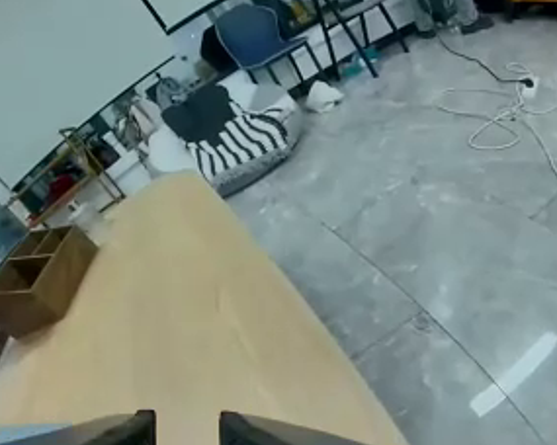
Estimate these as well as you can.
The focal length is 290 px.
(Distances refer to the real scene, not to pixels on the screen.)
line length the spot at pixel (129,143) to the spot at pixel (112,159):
0.18m
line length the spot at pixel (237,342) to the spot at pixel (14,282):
0.48m
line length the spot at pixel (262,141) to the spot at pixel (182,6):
1.39m
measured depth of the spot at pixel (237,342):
0.22m
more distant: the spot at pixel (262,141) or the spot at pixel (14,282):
The spot at pixel (262,141)
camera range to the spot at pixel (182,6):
1.90m
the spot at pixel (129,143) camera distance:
1.91m
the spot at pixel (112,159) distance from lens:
1.92m
